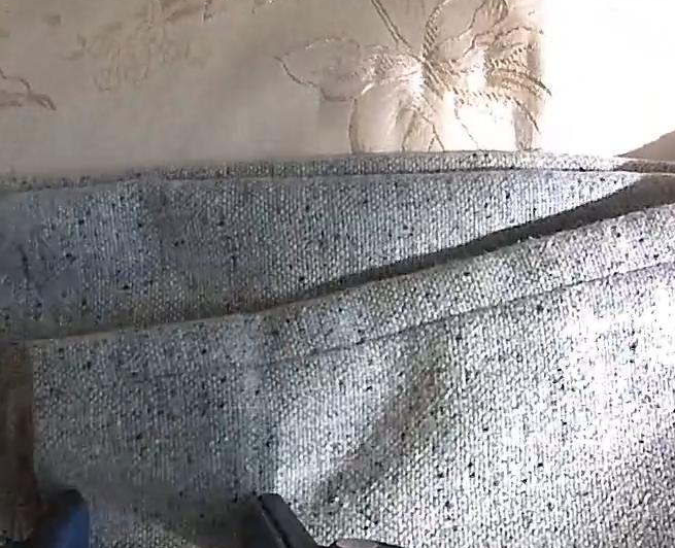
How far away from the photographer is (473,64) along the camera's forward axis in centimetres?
21.2

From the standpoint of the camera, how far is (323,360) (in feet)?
0.49

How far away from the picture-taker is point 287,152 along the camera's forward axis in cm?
19.8

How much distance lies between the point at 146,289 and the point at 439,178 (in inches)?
2.93

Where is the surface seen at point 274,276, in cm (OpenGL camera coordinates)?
(-1.4, -0.1, -17.6)

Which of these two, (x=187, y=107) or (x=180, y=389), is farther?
(x=187, y=107)

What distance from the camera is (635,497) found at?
150 millimetres

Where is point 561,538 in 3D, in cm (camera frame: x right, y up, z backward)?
(4.6, -5.1, -14.2)

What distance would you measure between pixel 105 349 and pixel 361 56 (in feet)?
0.38

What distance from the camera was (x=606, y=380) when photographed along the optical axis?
163 millimetres

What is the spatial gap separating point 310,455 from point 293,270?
0.160 feet

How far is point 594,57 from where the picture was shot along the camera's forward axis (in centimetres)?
21.3

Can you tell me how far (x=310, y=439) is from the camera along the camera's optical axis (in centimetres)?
14.4

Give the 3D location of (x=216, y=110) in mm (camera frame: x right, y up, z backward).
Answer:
(-32, 45, -206)

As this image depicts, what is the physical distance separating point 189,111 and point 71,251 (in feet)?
0.19

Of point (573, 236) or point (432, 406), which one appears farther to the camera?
point (573, 236)

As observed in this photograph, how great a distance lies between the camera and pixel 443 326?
6.35 inches

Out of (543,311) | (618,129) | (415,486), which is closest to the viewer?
(415,486)

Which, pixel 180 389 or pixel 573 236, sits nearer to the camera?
pixel 180 389

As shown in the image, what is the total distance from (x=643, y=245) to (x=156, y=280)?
11.7 cm

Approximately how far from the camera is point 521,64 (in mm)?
211

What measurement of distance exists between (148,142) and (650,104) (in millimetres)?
143

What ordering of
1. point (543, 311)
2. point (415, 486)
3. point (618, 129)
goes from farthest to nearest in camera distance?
point (618, 129)
point (543, 311)
point (415, 486)
